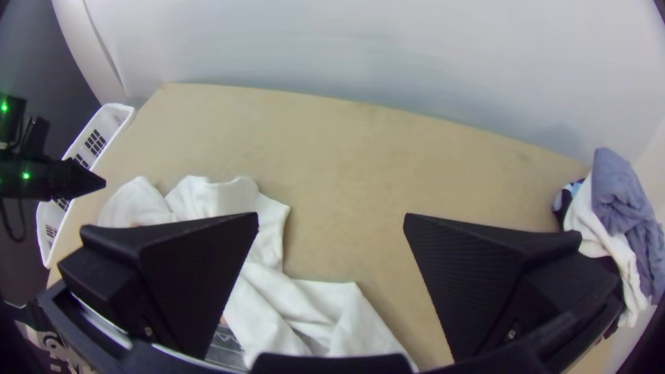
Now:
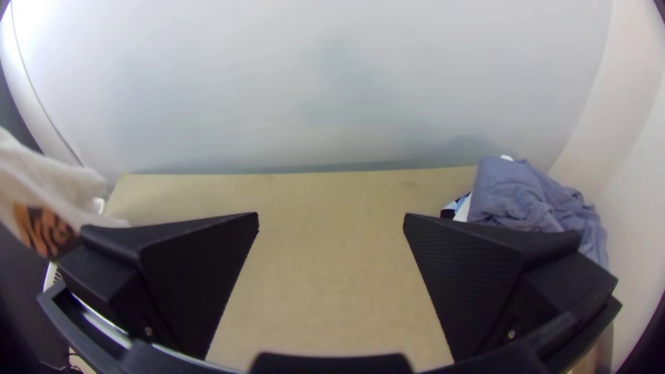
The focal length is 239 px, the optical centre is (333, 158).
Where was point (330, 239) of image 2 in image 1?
[450, 197]
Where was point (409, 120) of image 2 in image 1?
[532, 89]
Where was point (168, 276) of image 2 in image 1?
on the gripper
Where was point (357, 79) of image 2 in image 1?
[504, 25]
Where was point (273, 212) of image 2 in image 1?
[378, 150]
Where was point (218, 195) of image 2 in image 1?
[298, 116]
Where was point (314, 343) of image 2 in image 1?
[417, 333]
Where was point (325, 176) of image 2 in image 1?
[440, 122]
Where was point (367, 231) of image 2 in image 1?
[489, 196]
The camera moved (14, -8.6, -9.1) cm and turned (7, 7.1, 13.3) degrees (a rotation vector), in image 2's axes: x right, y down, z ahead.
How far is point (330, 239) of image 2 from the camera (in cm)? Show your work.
Same point in image 1: (450, 197)
Lens distortion: too large to triangulate
Depth: about 39.6 cm
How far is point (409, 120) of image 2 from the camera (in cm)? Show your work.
Same point in image 1: (532, 89)
Lens distortion: too large to triangulate
Depth: about 46.0 cm
